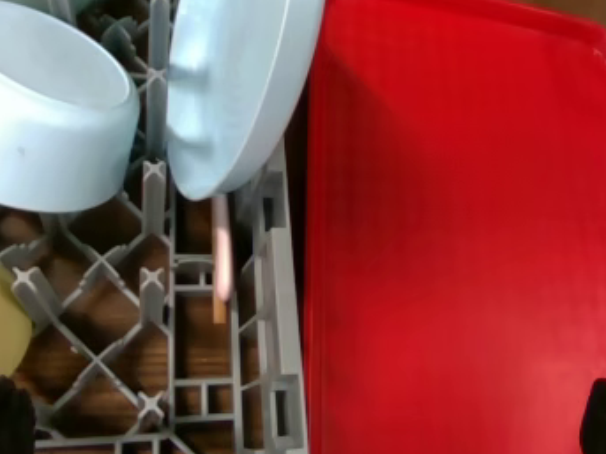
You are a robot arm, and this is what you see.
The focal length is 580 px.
**does the spot at (430, 324) sit further than 20 cm away from the lens
Reply YES or NO.**
YES

**is the camera less than 70 cm away from the spot at (232, 403)
Reply YES or NO.**
YES

**closer one? the spot at (272, 94) / the spot at (188, 414)**
the spot at (272, 94)

**Does the spot at (382, 99) fall at a range of less than 100 cm from the camera? Reply YES or NO.**
YES

**camera to the spot at (182, 159) distance pls**
34.0 cm

**the camera and the spot at (106, 41) more than 20 cm apart? Reply YES or NO.**
YES

**Based on this photo, what's the distance between the spot at (272, 94) and the spot at (182, 159)?**
12.6 cm

